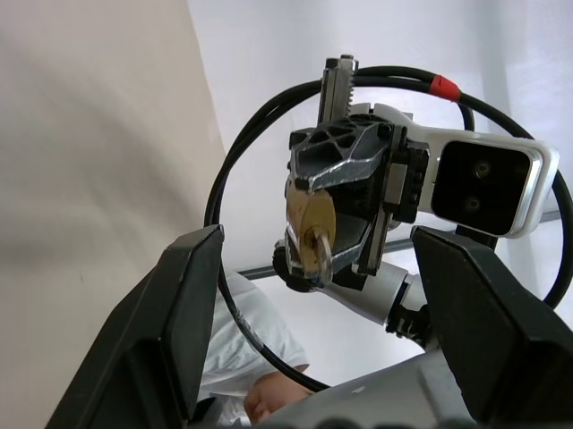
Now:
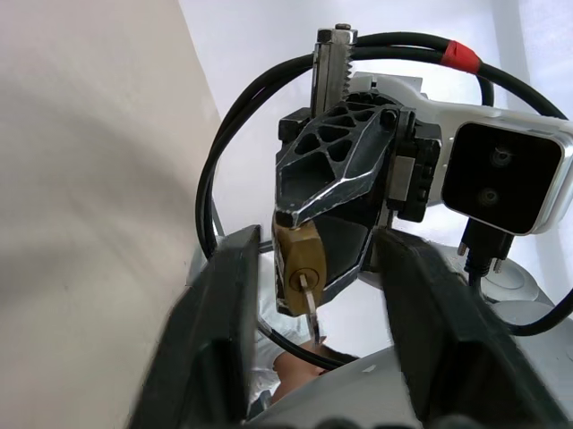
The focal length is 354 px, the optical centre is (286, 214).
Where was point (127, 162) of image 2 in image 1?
[140, 164]
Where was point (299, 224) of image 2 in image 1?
moved
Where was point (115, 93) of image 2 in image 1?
[137, 102]
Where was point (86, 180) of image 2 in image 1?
[104, 171]
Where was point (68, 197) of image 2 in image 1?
[88, 183]
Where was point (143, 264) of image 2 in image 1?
[145, 260]
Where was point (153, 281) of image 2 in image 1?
hidden
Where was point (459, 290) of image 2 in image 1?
on the gripper
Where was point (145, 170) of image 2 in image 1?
[155, 175]
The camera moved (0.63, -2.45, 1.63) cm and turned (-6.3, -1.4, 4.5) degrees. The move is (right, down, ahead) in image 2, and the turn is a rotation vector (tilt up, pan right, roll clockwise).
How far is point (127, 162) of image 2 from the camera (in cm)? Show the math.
In image 1: (140, 164)
Lens distortion: small
Without the rotation = (140, 164) rotated by (6.3, 1.4, -4.5) degrees = (142, 136)
Parallax in y = 136 − 162 = -26 px
Pixels from centre = 136 − 214 = -78 px
Depth = (focal length × move down − pixels from centre × move ahead) ÷ parallax = (354 × (-2.45) − (-78) × 1.63) ÷ (-26) = (-867.3 − (-127.14)) ÷ (-26) = -740.16 ÷ (-26) = 28.5 cm
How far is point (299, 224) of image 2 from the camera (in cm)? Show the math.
In image 1: it moved, so can't triangulate
Estimated depth ≈ 8.4 cm
